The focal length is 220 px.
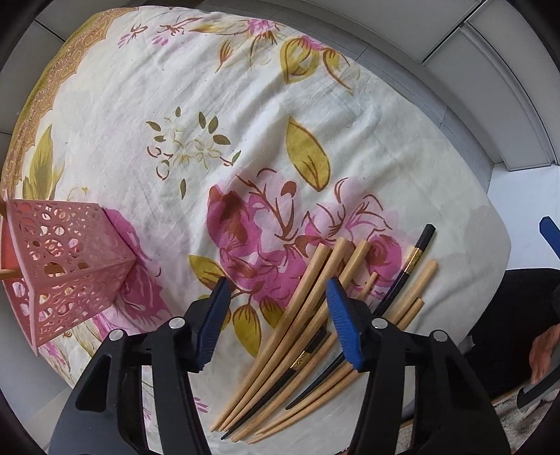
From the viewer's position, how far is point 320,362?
14.4 centimetres

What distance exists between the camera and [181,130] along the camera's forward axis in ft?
0.44

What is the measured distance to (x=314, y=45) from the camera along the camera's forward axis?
127 millimetres

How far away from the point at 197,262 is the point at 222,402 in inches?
5.49

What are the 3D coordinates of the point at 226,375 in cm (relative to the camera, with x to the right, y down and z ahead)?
(-4.5, 12.1, 14.6)

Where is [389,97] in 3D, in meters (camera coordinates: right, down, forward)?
(0.085, -0.102, 0.129)

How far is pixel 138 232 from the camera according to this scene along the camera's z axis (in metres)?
0.14

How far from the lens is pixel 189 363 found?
2.39 inches

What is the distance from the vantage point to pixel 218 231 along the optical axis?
5.44 inches

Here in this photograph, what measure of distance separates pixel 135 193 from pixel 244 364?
0.16 m

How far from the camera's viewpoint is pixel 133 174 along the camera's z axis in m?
0.14

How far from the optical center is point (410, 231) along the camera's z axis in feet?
0.45

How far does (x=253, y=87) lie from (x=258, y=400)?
9.90 inches

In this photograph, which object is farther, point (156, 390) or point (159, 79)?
point (159, 79)

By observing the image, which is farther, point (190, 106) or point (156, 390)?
point (190, 106)

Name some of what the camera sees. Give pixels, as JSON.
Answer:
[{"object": "pink holder", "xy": [67, 266]}]

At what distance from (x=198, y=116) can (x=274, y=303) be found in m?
0.14

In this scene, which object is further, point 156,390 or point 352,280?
point 352,280
